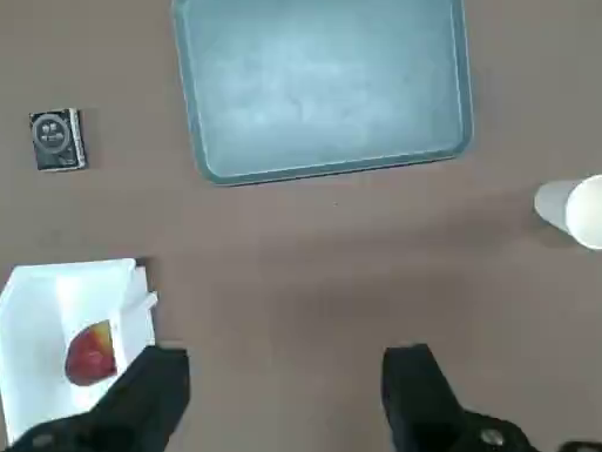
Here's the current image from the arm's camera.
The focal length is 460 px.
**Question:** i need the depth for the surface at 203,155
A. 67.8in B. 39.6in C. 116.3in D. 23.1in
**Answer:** D

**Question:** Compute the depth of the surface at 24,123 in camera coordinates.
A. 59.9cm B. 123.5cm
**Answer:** A

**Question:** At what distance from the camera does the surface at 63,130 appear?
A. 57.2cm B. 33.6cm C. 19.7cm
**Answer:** A

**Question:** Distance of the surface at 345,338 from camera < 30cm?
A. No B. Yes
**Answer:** A

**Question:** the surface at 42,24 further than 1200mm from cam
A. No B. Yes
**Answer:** A

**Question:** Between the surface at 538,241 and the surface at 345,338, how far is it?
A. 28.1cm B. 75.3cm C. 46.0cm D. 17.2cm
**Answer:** A

